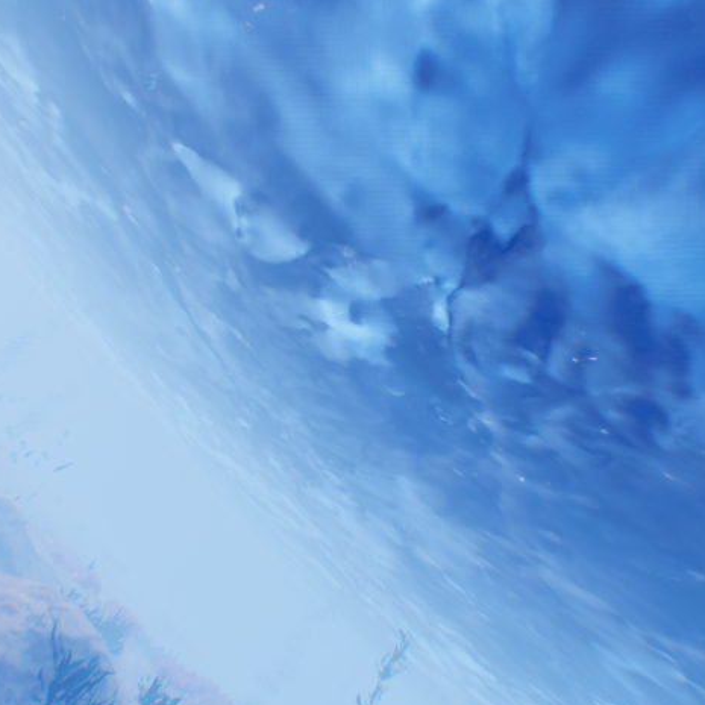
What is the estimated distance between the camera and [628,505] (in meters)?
10.7

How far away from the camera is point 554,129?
22.0 ft

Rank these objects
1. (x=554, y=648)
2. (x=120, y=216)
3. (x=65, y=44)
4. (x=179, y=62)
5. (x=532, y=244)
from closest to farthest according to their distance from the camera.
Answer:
1. (x=532, y=244)
2. (x=179, y=62)
3. (x=65, y=44)
4. (x=554, y=648)
5. (x=120, y=216)

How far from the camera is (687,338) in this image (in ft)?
24.4

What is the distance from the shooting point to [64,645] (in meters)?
10.5

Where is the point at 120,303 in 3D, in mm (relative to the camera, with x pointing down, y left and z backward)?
(-3374, 15904, -32386)

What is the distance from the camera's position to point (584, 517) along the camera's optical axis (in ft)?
39.7

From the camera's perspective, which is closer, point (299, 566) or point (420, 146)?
point (420, 146)

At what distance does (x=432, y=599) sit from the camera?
25.7m

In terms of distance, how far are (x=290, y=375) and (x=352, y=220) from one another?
9.70m

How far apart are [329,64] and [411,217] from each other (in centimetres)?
311

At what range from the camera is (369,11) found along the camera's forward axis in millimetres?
7334

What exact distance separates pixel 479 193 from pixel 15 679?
1221 cm

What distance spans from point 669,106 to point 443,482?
12607 millimetres

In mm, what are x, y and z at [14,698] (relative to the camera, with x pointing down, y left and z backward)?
(6266, 6164, -8781)

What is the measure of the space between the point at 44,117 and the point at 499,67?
20880mm

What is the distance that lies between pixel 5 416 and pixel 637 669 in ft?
241

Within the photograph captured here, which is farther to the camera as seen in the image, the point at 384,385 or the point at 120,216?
the point at 120,216

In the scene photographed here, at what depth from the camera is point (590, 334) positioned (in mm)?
8526

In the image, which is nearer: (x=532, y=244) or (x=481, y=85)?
(x=481, y=85)

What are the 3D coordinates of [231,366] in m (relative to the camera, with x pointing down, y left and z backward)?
(0.63, 6.10, -23.99)

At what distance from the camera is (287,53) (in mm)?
8918

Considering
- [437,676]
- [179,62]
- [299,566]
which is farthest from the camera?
[299,566]
